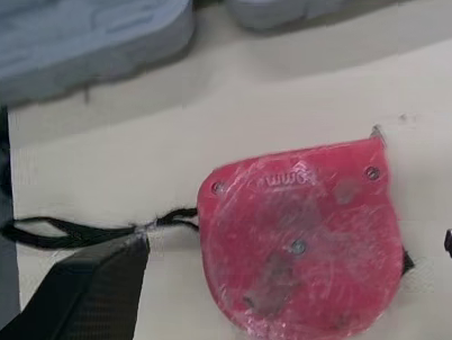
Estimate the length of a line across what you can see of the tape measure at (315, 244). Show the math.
Real span ≈ 5.4 cm
Edges: (203, 270), (398, 225)
Span in the image = √((398 − 203)² + (270 − 225)²) = 200 px
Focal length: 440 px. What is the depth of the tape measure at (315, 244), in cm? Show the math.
Distance from the camera = focal length × real span ÷ span in the image = 440 × 5.4 ÷ 200 = 11.9 cm
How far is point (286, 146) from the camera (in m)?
0.139
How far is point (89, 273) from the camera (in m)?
0.072
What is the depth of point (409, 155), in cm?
13.5
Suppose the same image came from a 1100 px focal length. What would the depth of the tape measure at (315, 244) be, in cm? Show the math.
Distance from the camera = focal length × real span ÷ span in the image = 1100 × 5.4 ÷ 200 = 29.7 cm
